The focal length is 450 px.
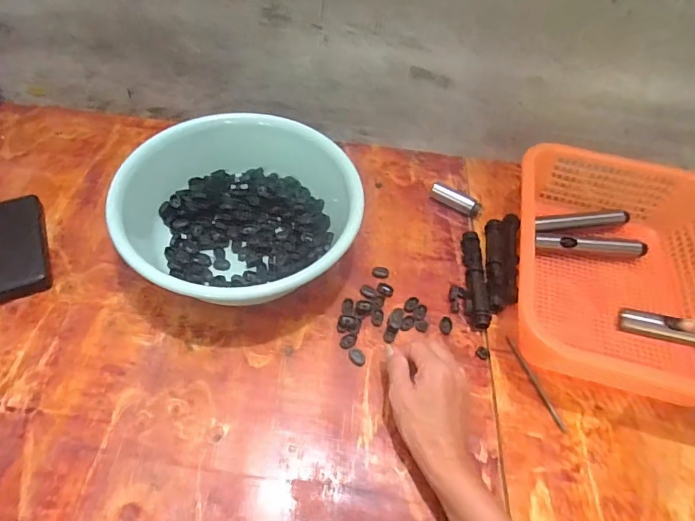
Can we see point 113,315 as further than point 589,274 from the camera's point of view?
No

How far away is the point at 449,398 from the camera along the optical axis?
0.453 metres

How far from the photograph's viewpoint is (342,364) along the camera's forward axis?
1.710 ft

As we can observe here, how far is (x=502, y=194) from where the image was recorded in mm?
721

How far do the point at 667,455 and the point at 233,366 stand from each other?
470 mm

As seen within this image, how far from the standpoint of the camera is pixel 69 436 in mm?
439

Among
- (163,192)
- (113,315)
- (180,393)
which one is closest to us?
(180,393)

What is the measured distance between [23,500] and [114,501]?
0.086m

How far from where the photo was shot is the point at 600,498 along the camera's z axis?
471mm

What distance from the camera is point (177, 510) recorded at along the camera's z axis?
412mm

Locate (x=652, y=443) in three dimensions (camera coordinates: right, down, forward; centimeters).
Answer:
(32.1, 19.5, 51.3)

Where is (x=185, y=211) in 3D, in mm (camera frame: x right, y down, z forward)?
(-225, -68, 600)

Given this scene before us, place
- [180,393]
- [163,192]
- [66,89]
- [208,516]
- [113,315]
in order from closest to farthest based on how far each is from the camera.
[208,516] < [180,393] < [113,315] < [163,192] < [66,89]

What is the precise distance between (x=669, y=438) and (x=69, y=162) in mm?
866

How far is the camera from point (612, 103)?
2.275ft

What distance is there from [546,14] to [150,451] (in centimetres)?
69.4

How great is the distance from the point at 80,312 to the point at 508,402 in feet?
1.689

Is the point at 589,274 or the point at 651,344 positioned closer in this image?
the point at 651,344

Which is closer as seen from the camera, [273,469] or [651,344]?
[273,469]

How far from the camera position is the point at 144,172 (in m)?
0.549

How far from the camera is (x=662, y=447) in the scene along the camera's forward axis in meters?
0.511

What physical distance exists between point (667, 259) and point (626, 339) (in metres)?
0.157

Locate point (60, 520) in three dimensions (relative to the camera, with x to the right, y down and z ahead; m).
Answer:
(-0.265, 0.240, 0.391)
